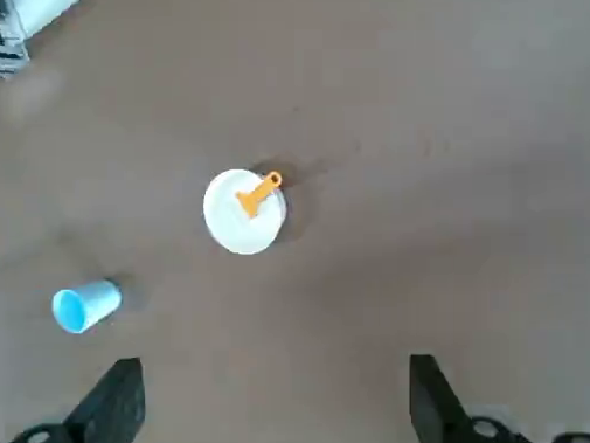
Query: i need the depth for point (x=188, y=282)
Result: 75.4 cm from the camera.
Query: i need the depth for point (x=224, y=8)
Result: 60.4 cm from the camera.
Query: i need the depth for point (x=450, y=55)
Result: 50.2 cm from the camera.
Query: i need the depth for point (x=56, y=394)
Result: 98.7 cm from the camera.
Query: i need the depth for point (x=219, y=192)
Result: 64.2 cm from the camera.
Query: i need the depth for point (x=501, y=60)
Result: 48.2 cm from the camera.
